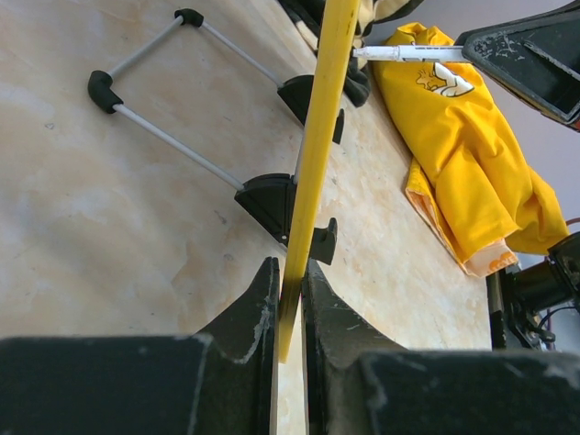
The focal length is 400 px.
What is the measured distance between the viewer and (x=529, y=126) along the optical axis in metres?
0.766

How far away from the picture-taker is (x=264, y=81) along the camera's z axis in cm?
36.3

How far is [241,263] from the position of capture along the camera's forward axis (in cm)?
22.9

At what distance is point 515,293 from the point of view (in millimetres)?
555

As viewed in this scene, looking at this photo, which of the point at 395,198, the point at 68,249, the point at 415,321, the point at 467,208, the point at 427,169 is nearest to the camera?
the point at 68,249

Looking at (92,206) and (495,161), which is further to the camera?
(495,161)

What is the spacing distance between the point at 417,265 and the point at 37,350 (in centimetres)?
40.1

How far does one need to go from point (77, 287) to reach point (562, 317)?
25.11 inches

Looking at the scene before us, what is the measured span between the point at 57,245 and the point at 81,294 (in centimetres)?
2.2

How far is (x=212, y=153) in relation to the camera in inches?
10.19

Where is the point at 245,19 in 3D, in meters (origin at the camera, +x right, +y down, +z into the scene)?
(-0.045, -0.201, 0.400)

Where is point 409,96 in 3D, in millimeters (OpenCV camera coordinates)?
(166, -167, 546)

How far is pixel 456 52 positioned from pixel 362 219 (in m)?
0.164

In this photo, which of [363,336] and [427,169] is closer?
[363,336]

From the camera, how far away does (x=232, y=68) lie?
1.088 feet

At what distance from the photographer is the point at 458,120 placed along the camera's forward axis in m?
0.519

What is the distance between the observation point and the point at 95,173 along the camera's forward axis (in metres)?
0.190

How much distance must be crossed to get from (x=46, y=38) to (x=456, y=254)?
46.0 centimetres

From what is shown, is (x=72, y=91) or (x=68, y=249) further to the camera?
(x=72, y=91)

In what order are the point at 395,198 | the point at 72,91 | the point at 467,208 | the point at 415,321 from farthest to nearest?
1. the point at 467,208
2. the point at 395,198
3. the point at 415,321
4. the point at 72,91

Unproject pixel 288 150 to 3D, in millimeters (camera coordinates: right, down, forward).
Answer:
(-1, -56, 332)

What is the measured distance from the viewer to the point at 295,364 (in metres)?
0.221

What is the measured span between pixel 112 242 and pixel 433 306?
310 mm
